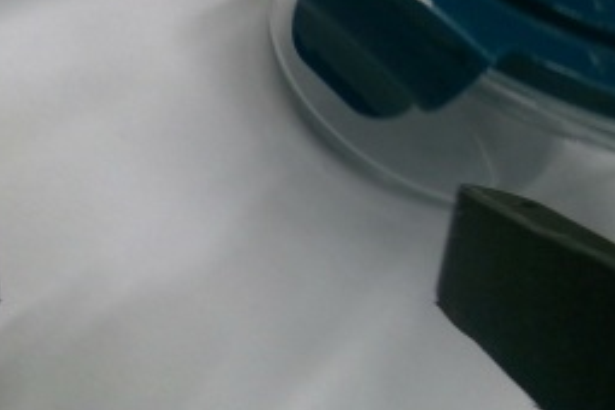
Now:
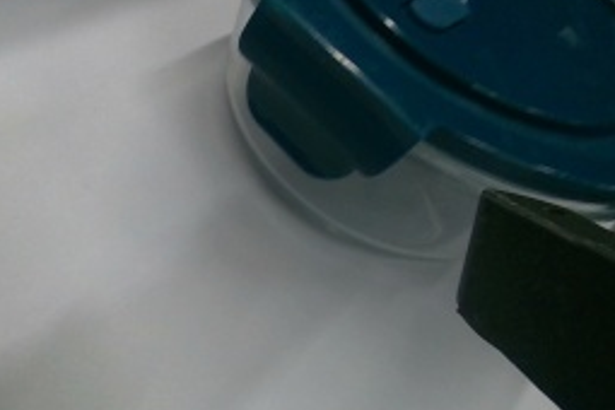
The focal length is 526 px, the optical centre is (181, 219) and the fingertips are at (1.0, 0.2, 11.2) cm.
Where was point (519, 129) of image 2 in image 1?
[610, 51]
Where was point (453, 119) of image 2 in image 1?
[530, 43]
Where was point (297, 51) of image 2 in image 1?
out of view
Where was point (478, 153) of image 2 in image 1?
[559, 79]
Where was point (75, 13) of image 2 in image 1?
out of view
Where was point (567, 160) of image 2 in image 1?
out of view
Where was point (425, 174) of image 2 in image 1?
[495, 107]
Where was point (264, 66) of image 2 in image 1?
out of view
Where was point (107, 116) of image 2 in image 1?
[143, 66]
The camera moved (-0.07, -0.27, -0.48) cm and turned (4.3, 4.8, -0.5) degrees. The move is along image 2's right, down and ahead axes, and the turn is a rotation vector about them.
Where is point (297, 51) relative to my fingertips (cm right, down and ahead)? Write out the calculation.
Match in image 1: out of view, so can't triangulate
Depth by eye ≈ 12.2 cm
Right of the camera = (x − centre x) × depth / focal length = (297 − 181) × 12.2 / 526 = 2.7 cm
Down from the camera = (y − centre y) × depth / focal length = (51 − 219) × 12.2 / 526 = -3.9 cm
From the fingertips = (right, down, depth) − fingertips = (2.7, -3.9, 12.2) − (1.0, 0.2, 11.2) = (1.7, -4.1, 1.0) cm
Between the fingers? no
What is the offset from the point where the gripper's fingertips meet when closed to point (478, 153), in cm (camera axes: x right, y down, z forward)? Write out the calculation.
Match in image 1: (559, 79)
Lens distortion: small, but the point shifts too little to triangulate reliably
Depth by eye ≈ 11.6 cm
Right of the camera = (x − centre x) × depth / focal length = (478 − 181) × 11.6 / 526 = 6.5 cm
Down from the camera = (y − centre y) × depth / focal length = (153 − 219) × 11.6 / 526 = -1.5 cm
From the fingertips = (right, down, depth) − fingertips = (6.5, -1.5, 11.6) − (1.0, 0.2, 11.2) = (5.5, -1.7, 0.4) cm
Between the fingers? no
